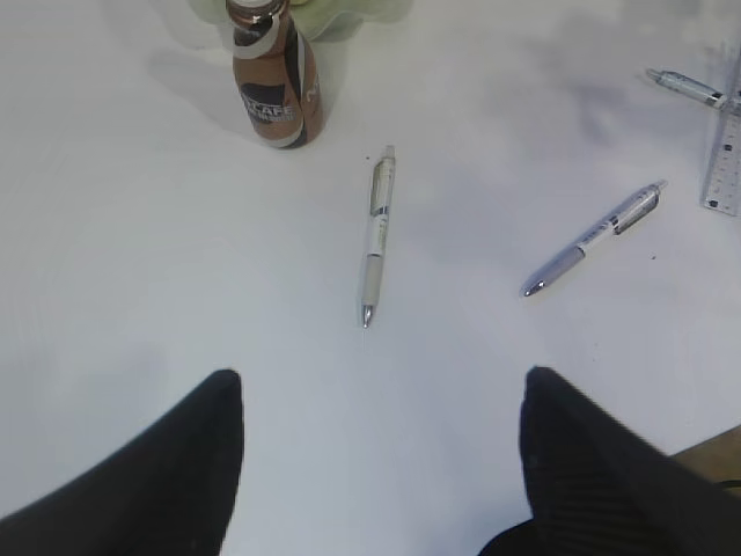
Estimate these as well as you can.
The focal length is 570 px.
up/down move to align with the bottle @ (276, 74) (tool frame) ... Up 51 mm
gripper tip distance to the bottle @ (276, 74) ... 300 mm
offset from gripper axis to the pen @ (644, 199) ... Right 205 mm, down 42 mm
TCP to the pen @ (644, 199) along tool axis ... 326 mm
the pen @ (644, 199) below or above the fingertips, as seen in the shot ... Above
